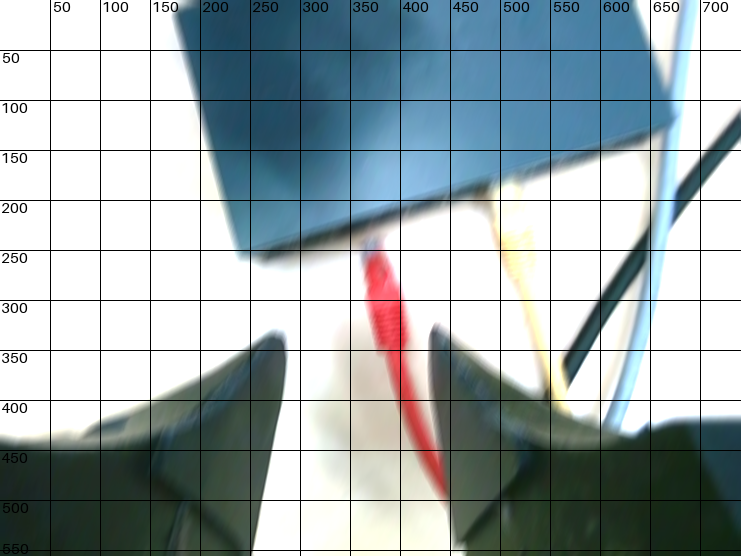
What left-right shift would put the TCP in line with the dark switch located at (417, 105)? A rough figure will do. right: 2 cm
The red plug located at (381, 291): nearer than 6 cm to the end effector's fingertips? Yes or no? yes
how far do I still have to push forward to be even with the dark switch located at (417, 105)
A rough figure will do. ~7 cm
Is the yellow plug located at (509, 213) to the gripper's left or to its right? right
